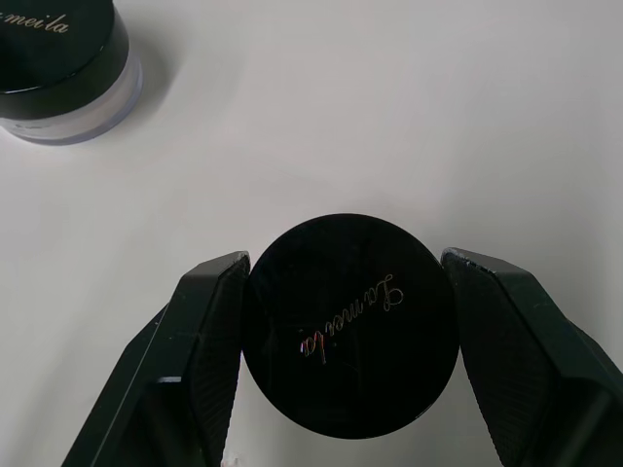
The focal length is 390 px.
Depth check: is the point at (x=25, y=103) in front of the black round compact at (x=350, y=341) from the camera's point of view? Answer yes or no.
no
Depth reading at the point at (x=516, y=452)?
63 millimetres
farther from camera: the point at (x=39, y=445) than the point at (x=481, y=292)? Answer yes or no.
yes
Determine whether the point at (x=605, y=241) or the point at (x=52, y=408) is closer to the camera.
the point at (x=52, y=408)
How distant is the point at (x=481, y=292) from the black round compact at (x=350, y=341)?
27 millimetres
